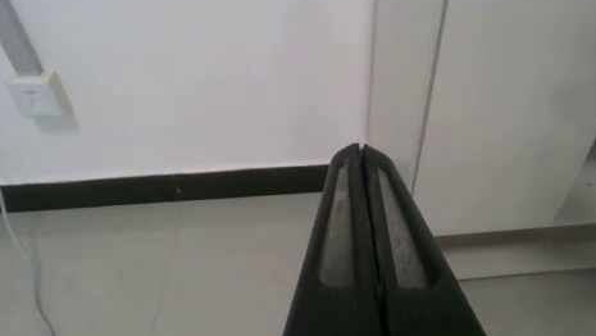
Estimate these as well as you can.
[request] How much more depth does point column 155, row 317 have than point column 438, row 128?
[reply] Compared with point column 438, row 128, point column 155, row 317 is farther from the lens by 17.7 cm.
